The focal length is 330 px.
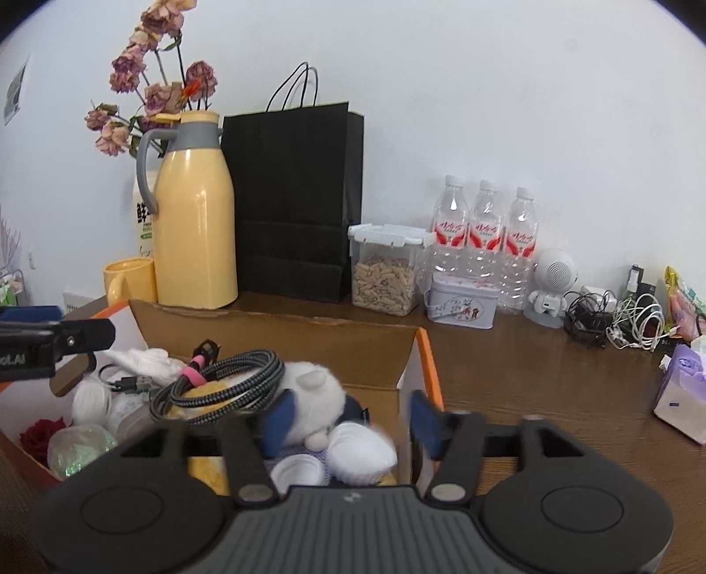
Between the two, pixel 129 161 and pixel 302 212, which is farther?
pixel 129 161

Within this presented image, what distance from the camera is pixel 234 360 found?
0.217 metres

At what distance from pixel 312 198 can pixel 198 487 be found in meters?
0.495

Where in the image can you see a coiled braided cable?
(230, 379)

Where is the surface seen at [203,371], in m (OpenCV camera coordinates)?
(-0.106, 0.037, 0.213)

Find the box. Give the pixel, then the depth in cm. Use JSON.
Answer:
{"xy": [274, 335], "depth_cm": 30.8}

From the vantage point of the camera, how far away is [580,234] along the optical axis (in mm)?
494

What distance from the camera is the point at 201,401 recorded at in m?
0.160

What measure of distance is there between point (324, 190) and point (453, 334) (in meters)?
0.292

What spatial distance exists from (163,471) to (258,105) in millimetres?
705

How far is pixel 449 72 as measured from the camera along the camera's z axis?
45.0 cm

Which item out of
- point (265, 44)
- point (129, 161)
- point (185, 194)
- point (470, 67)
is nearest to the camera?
point (185, 194)

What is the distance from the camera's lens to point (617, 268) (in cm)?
48.9

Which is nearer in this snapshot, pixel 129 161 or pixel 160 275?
pixel 160 275

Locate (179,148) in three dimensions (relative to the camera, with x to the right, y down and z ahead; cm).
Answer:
(-25.5, -25.0, 38.6)

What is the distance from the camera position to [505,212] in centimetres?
51.2

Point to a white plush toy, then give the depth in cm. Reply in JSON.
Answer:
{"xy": [318, 397], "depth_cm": 18.4}

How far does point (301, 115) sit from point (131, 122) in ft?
1.244

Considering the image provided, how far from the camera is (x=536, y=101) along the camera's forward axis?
427mm

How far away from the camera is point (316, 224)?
506 millimetres

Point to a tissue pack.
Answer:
(683, 392)
